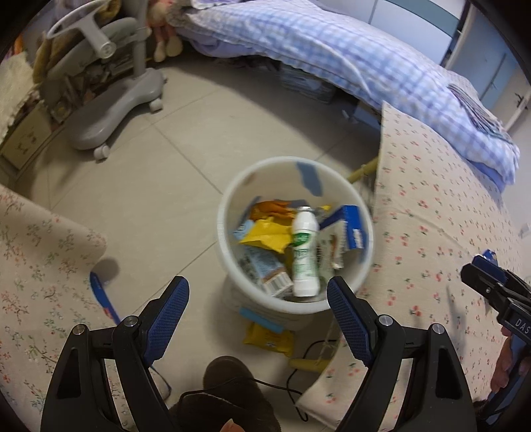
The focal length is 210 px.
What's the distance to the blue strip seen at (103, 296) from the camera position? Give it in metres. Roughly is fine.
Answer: 0.41 metres
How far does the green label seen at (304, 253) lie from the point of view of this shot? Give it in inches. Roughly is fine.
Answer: 9 inches
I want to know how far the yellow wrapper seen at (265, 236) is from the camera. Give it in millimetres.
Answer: 254 millimetres
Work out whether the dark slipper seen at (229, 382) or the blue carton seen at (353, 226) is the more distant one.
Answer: the dark slipper
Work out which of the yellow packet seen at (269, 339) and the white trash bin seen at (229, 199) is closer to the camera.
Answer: the white trash bin
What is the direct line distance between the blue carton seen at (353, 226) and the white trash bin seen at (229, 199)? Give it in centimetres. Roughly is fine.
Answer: 15 centimetres
